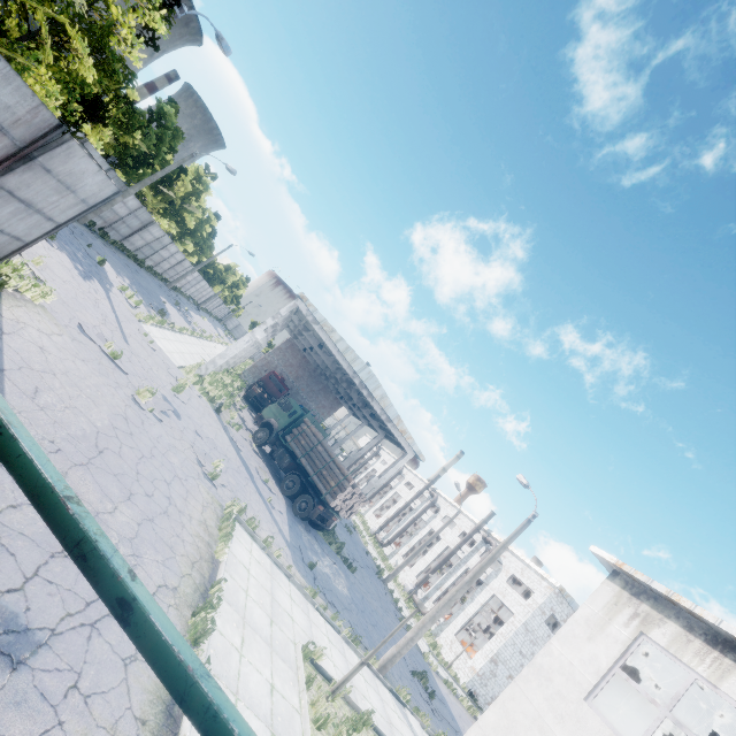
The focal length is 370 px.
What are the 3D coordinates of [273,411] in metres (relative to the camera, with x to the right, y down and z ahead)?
(-6.36, 2.89, 24.66)

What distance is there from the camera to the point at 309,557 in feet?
55.6

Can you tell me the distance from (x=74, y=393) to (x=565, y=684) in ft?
44.8

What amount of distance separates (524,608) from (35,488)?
38.7 m

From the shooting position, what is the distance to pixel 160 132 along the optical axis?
27688 millimetres

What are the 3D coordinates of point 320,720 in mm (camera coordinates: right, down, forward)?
(-1049, 7745, 8086)

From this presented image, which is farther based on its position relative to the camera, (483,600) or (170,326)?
(483,600)

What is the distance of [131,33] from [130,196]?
19987 mm

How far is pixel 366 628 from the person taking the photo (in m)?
17.0

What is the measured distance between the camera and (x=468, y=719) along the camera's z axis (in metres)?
23.0

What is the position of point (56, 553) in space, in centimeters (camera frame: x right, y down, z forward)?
(-455, 272, 538)

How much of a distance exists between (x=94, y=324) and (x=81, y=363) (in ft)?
12.8

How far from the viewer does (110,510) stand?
709 centimetres

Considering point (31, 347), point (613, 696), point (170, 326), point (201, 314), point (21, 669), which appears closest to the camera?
point (21, 669)

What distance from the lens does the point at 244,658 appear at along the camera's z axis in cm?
754

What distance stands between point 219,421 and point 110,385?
9021mm

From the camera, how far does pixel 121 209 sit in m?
27.0

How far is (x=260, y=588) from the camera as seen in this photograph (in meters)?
10.4

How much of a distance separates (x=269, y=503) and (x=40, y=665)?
43.5ft

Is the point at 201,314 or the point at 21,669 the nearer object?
the point at 21,669

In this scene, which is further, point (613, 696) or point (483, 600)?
point (483, 600)

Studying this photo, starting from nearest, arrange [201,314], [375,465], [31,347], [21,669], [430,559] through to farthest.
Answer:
1. [21,669]
2. [31,347]
3. [430,559]
4. [201,314]
5. [375,465]

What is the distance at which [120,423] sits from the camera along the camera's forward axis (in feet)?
32.2
